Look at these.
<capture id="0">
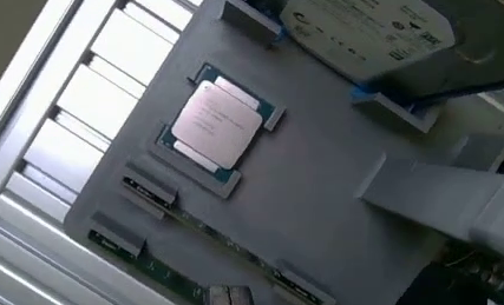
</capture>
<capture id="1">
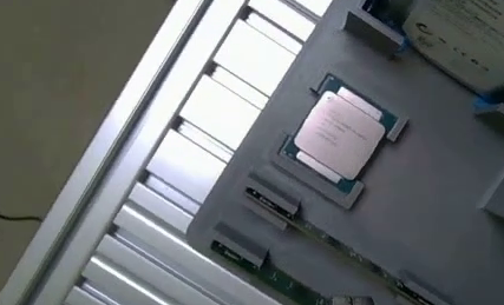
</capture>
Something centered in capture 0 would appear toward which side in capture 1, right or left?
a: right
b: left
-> a
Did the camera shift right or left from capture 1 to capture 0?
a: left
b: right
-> b
